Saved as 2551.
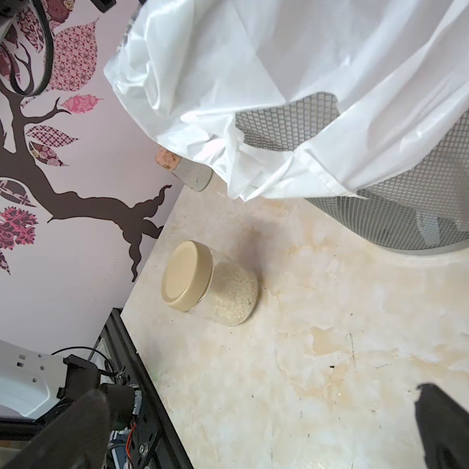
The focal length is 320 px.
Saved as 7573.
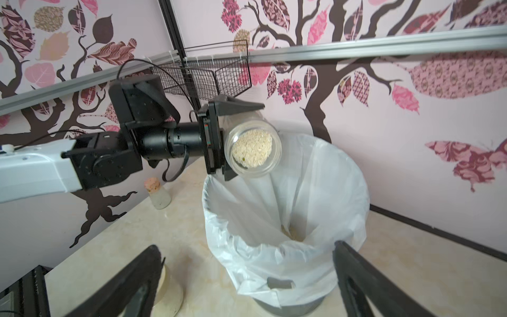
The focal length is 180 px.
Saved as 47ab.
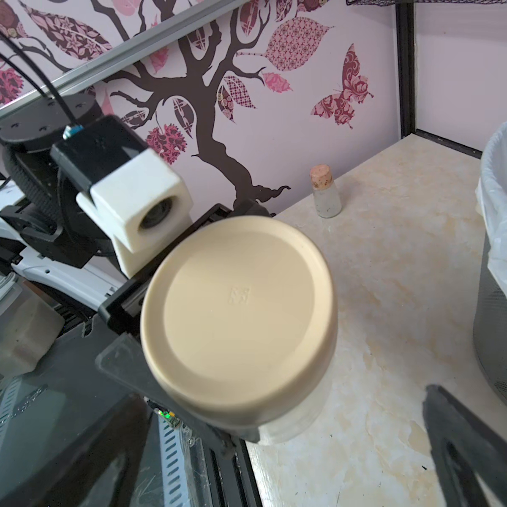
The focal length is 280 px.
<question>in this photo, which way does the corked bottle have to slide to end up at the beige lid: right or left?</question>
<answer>left</answer>
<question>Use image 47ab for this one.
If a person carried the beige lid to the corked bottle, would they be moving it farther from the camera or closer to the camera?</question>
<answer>farther</answer>
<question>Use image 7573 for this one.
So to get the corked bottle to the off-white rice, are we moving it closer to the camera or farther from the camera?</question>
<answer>closer</answer>
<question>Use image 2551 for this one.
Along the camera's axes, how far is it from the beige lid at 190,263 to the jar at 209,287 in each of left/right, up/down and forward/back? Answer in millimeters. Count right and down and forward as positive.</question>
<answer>24, 26, -5</answer>
